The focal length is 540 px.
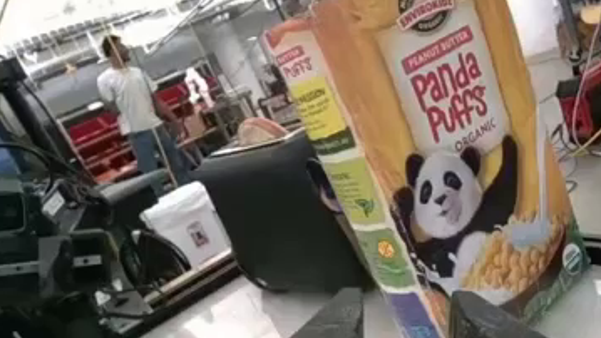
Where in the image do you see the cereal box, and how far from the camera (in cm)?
(444, 168), 35.1 cm

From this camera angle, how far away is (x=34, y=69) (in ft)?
16.412

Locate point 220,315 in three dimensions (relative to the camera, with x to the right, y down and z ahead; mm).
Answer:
(-101, 187, 692)

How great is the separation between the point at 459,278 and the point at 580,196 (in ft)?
8.101

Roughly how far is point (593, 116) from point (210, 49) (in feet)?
11.607

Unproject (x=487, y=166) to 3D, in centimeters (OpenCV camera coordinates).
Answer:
(12.9, -0.2, 36.3)

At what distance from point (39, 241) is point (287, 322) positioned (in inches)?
10.17

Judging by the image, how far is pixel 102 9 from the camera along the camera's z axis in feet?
16.901

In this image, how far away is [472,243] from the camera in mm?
359

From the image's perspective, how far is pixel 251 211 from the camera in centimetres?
61.9

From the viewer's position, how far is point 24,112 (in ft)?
5.039

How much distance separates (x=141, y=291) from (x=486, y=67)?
2.199 ft

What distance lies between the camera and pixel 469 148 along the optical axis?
14.09 inches

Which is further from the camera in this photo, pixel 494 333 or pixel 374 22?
pixel 374 22

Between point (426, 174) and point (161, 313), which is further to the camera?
point (161, 313)

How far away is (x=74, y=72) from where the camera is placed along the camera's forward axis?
507.9cm

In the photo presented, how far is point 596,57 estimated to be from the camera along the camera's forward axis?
127.51 inches

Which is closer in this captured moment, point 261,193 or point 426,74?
point 426,74
